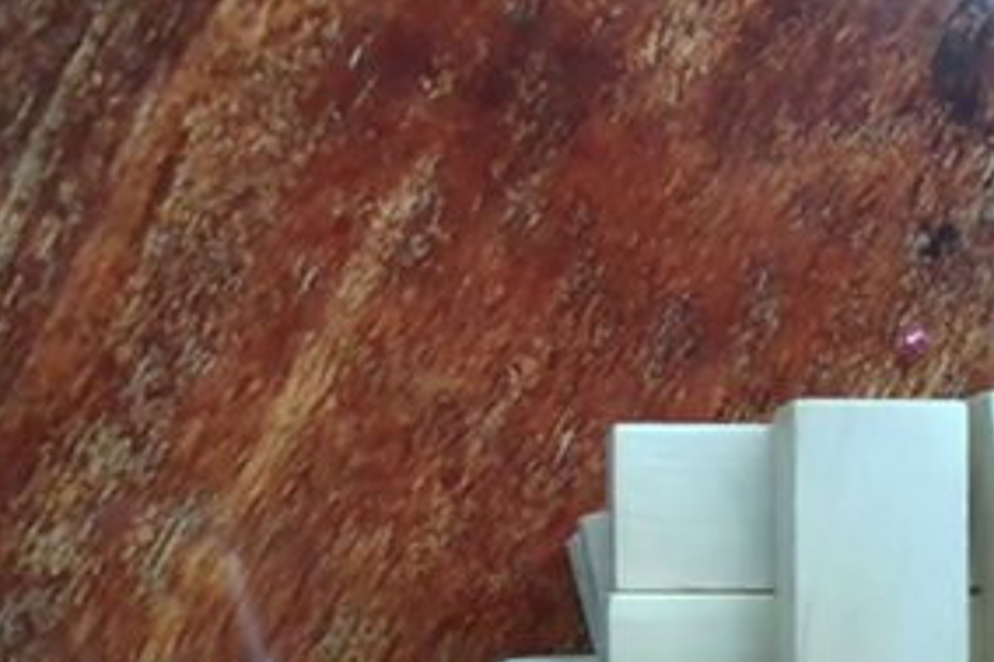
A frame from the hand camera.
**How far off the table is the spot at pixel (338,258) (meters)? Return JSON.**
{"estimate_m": 0.000}

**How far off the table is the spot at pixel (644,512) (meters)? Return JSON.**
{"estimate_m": 0.089}

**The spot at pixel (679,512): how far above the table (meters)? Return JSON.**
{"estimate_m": 0.089}

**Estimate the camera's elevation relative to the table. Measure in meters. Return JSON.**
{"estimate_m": 0.320}

